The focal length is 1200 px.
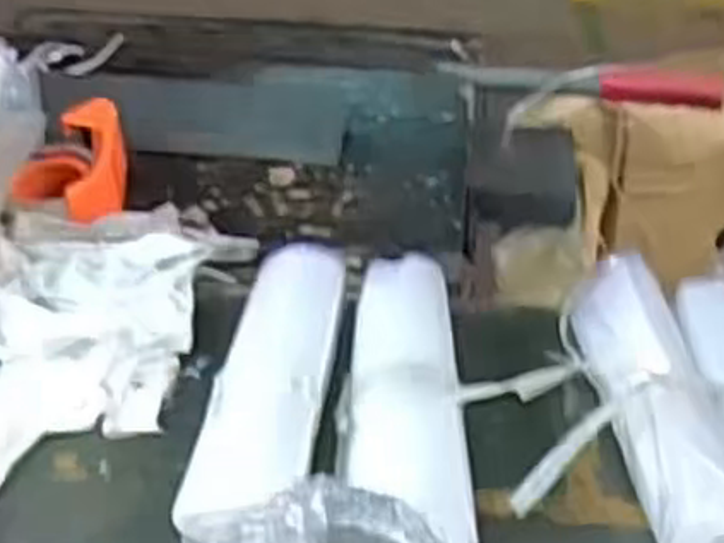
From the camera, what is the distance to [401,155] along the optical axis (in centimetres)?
106.0

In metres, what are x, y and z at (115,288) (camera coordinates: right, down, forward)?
(-0.179, 0.012, 0.880)

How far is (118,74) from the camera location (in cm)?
118.7

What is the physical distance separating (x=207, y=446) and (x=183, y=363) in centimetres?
11.0

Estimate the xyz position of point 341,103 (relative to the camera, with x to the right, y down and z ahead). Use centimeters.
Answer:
(-1.9, -15.7, 112.2)

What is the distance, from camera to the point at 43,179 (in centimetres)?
93.8

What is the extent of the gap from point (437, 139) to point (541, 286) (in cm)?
17.1

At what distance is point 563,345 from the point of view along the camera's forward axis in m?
0.829

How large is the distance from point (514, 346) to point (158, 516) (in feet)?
0.904

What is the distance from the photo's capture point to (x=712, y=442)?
2.275 feet

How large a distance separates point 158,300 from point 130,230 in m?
0.092

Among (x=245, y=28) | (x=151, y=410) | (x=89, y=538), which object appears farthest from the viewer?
(x=245, y=28)

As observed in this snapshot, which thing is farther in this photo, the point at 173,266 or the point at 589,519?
the point at 173,266

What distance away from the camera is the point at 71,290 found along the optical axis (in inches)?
34.34

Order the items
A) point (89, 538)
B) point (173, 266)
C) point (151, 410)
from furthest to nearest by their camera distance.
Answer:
1. point (173, 266)
2. point (151, 410)
3. point (89, 538)

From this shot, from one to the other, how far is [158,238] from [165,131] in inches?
7.89

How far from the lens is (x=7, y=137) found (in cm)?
91.8

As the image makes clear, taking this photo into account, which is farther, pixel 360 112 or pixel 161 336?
pixel 360 112

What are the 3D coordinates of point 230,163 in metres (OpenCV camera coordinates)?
(-0.115, -0.095, 1.054)

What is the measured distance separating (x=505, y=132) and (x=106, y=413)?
52.2 centimetres

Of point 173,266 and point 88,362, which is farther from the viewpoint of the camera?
point 173,266

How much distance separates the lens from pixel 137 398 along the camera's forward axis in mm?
810

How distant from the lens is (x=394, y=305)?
32.23 inches
